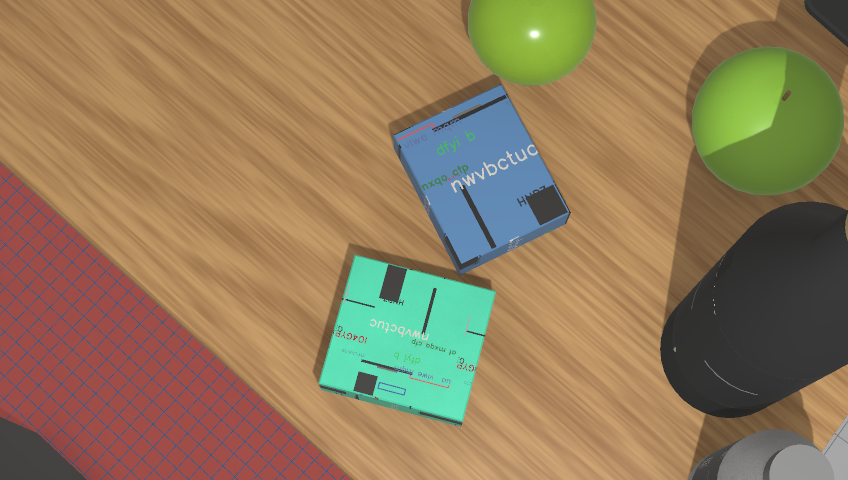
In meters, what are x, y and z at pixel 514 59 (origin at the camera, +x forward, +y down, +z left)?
(0.816, -0.101, -0.051)

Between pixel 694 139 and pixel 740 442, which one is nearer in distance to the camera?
pixel 740 442

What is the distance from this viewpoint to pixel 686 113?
86.5 cm

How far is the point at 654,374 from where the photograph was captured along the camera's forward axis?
0.83 meters

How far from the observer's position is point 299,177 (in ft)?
2.80

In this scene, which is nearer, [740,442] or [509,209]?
[740,442]

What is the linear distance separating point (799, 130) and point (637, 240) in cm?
11.6

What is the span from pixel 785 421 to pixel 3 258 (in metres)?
1.18

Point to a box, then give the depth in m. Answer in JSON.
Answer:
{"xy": [480, 179], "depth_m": 0.826}

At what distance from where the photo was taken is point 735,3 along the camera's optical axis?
2.893 feet

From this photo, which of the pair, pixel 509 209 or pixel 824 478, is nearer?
pixel 824 478

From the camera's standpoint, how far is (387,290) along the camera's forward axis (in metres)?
0.81

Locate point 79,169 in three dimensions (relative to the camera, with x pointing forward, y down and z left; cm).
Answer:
(85.3, -4.1, 20.2)

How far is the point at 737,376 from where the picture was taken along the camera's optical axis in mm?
709

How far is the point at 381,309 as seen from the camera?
2.644 feet

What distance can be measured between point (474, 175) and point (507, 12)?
0.09 metres

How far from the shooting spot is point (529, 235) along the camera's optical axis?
2.713ft

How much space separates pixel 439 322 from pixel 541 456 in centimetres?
9.6
